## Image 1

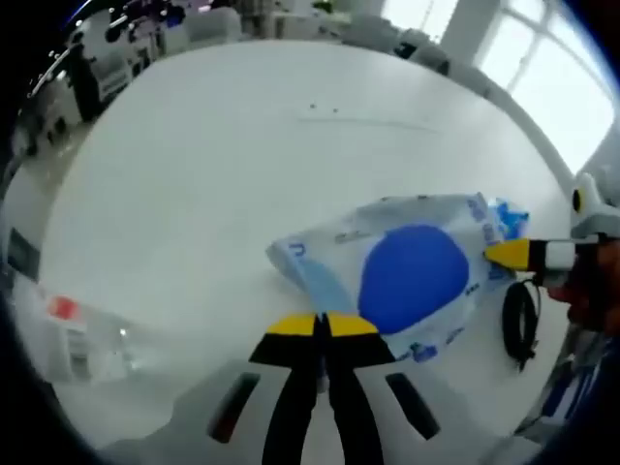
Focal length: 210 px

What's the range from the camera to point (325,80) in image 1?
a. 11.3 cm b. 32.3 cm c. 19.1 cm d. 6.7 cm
b.
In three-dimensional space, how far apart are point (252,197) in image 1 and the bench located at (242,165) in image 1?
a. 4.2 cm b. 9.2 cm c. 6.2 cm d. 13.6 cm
a.
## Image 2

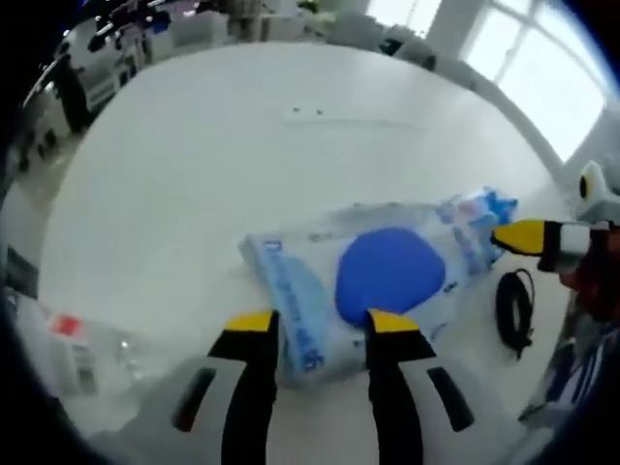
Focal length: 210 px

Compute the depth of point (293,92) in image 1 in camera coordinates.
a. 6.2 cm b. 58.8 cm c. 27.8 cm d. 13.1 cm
c.
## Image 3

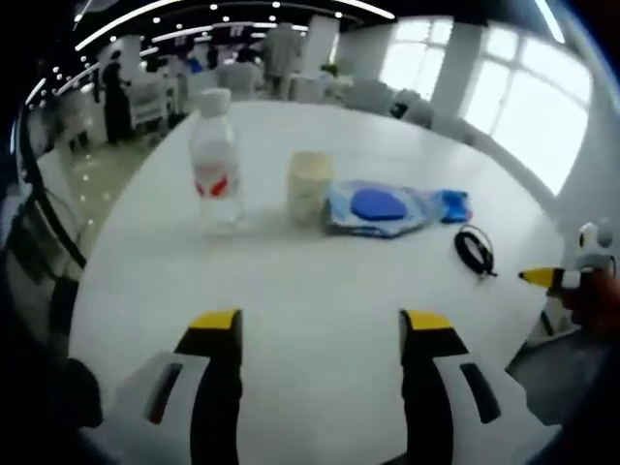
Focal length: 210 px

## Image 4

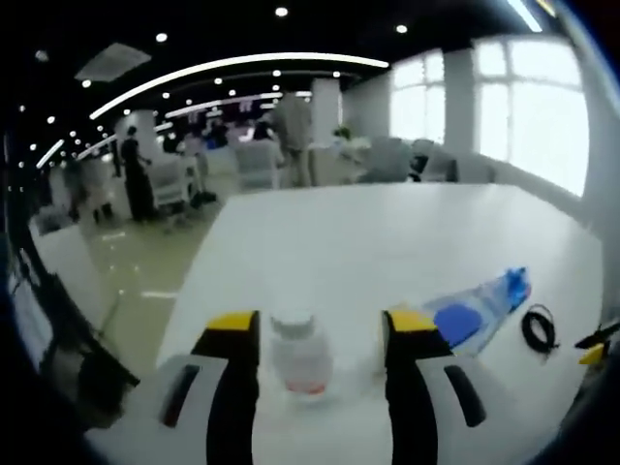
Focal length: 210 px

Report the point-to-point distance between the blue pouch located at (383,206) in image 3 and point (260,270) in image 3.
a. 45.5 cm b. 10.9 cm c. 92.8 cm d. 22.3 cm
d.
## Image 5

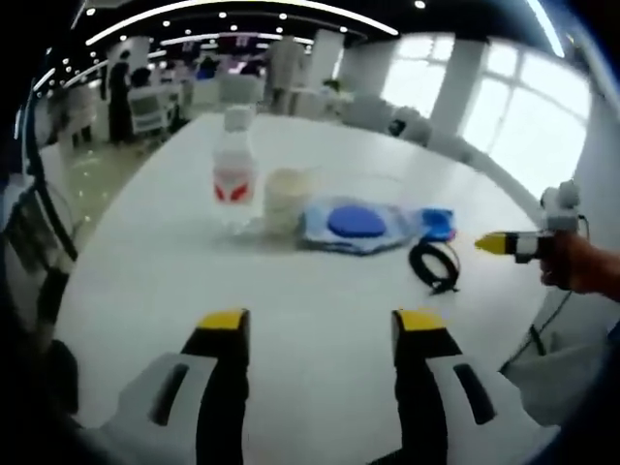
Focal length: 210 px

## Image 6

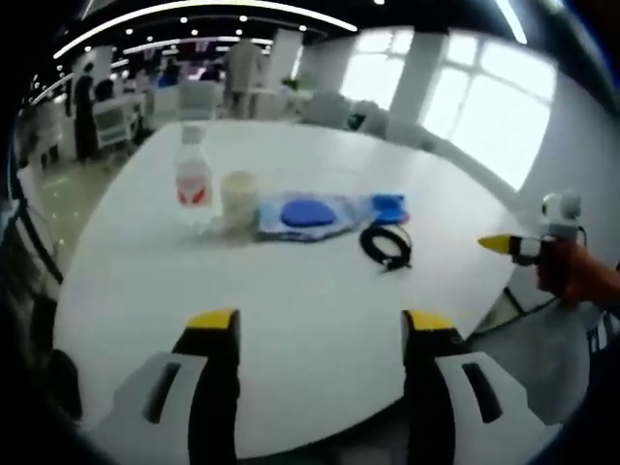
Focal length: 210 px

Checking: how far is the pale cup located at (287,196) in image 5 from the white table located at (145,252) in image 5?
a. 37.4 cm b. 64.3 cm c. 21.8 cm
c.
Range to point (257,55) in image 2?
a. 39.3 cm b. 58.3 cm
a.
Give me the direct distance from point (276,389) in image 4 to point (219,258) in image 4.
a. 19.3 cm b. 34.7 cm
b.
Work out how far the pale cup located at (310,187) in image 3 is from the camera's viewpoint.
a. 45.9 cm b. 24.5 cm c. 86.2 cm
b.
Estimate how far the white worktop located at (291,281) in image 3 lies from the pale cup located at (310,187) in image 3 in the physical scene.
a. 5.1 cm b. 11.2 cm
b.
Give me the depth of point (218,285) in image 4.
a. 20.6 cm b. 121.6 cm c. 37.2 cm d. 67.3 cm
c.
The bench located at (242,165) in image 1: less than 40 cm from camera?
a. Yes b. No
a.
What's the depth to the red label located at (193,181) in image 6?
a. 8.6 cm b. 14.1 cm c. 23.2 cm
c.
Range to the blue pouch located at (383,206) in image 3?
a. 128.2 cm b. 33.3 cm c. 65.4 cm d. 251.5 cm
b.
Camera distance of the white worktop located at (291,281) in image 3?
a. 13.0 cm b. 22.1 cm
b.
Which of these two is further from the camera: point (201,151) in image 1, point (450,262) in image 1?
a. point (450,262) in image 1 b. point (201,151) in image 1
b.
